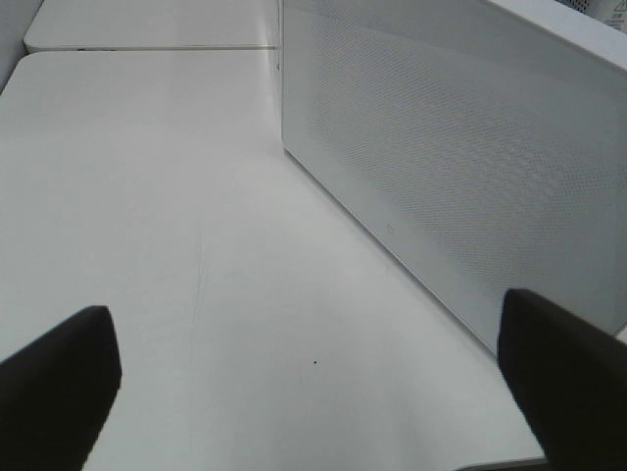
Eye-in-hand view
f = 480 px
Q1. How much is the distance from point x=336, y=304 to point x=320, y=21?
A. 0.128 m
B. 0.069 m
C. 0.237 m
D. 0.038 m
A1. C

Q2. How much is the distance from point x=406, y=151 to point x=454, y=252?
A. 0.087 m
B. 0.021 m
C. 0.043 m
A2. A

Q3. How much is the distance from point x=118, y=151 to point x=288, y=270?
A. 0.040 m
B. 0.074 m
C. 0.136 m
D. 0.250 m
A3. D

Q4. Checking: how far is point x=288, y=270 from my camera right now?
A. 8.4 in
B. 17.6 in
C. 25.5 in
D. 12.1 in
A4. B

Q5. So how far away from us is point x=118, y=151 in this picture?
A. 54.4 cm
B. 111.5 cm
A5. A

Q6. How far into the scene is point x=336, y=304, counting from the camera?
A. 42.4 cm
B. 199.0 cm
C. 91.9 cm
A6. A

